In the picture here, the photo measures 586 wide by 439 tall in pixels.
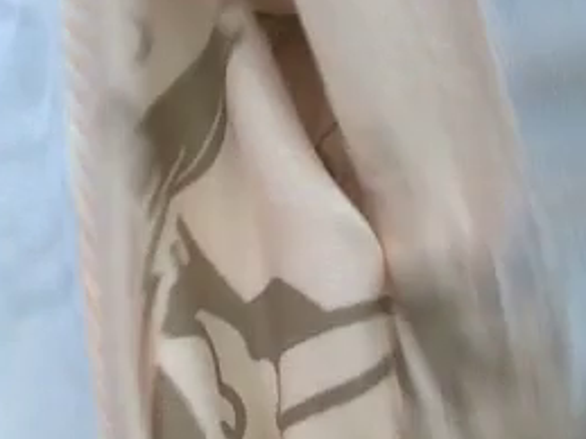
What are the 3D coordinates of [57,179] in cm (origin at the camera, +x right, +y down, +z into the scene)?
(-4.5, -0.7, 16.9)

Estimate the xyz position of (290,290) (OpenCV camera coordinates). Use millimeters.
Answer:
(0, 10, 116)

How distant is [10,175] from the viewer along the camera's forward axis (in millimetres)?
170

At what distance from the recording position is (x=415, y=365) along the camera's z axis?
0.113 meters

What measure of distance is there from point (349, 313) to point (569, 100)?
0.245 feet

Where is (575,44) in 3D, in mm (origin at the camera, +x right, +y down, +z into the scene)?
(51, -31, 168)

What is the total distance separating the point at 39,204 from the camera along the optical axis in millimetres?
168

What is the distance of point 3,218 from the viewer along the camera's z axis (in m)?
0.168

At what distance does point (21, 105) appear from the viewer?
175 mm

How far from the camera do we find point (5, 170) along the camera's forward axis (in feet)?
0.560

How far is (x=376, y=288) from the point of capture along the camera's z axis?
115 millimetres

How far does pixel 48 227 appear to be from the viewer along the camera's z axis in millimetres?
167

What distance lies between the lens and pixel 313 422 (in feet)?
0.365
